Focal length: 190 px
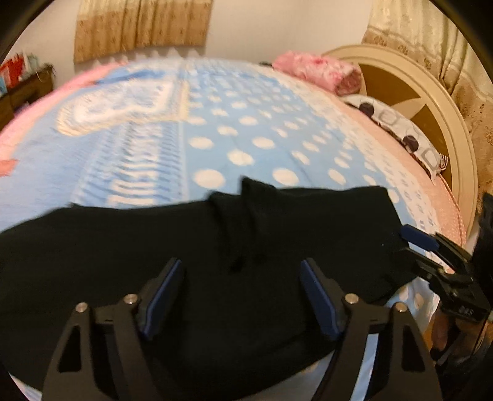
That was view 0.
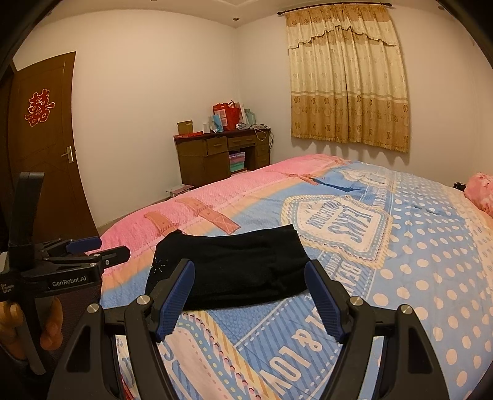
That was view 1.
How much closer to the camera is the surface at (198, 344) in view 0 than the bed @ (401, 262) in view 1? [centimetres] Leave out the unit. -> 21.5
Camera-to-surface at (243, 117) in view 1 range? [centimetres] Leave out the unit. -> 244.7
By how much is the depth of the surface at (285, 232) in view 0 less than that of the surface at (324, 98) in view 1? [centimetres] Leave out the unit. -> 165.3
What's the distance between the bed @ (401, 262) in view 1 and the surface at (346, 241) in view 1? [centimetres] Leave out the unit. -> 14.5
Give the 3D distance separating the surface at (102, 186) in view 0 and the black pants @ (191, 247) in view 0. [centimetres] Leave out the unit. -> 12.7
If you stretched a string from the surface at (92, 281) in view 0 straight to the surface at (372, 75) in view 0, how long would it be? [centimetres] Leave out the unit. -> 160.2
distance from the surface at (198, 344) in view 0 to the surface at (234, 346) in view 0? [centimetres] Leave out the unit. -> 2.2
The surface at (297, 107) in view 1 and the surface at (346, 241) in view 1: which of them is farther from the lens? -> surface at (297, 107) in view 1
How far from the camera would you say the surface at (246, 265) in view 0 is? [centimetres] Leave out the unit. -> 12.8
